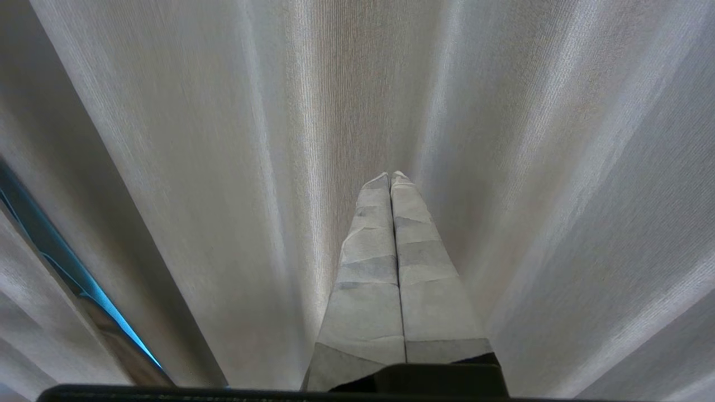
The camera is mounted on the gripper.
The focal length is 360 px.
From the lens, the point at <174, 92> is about 0.35 m away.
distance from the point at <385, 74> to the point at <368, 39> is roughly 0.03 m
